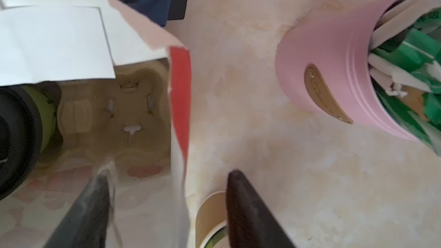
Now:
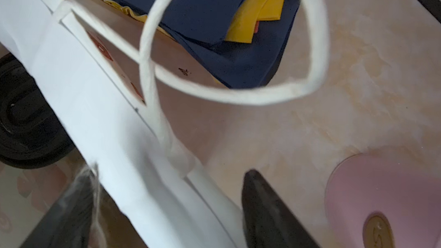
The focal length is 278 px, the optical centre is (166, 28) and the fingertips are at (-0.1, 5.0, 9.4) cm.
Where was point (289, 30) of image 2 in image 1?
out of view
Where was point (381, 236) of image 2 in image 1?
[316, 81]
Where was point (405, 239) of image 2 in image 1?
[328, 71]
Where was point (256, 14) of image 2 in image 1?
out of view
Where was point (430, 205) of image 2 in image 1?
[336, 34]
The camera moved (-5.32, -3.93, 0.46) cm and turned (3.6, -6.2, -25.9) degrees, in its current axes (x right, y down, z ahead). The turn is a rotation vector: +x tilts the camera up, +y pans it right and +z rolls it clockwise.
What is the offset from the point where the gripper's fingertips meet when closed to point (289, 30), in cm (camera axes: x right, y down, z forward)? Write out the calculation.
Same point in image 1: out of view, so can't triangulate
Estimated depth ≈ 27.9 cm
Right of the camera = (x - centre x) · depth / focal length = (289 - 166) · 27.9 / 278 = 12.3 cm
Down from the camera = (y - centre y) · depth / focal length = (30 - 28) · 27.9 / 278 = 0.2 cm
From the fingertips = (right, down, depth) - fingertips = (12.3, 0.2, 27.9) - (-0.1, 5.0, 9.4) = (12.4, -4.8, 18.5) cm
Would the fingertips close on that exact spot? no
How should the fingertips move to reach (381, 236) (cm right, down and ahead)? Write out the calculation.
Same point in image 1: (316, 81)
Lens distortion: small
Corrected for the turn = (316, 81) rotated by (-3.6, 6.2, 25.9) degrees = (314, 176)
Parallax in x = 314 - 381 = -67 px
Pixels from centre = 314 - 166 = 148 px
Depth = (focal length · move right - pixels from centre · move ahead) / parallax = (278 · (-5.32) - 148 · 0.46) / (-67) = (-1478.96 - 68.08) / (-67) = -1547.04 / (-67) = 23.1 cm
Right of the camera ≈ 18.0 cm
Down from the camera ≈ 16.3 cm
From the fingertips = (right, down, depth) - fingertips = (18.0, 16.3, 23.1) - (-0.1, 5.0, 9.4) = (18.1, 11.3, 13.7) cm
Would the fingertips close on that exact spot? no
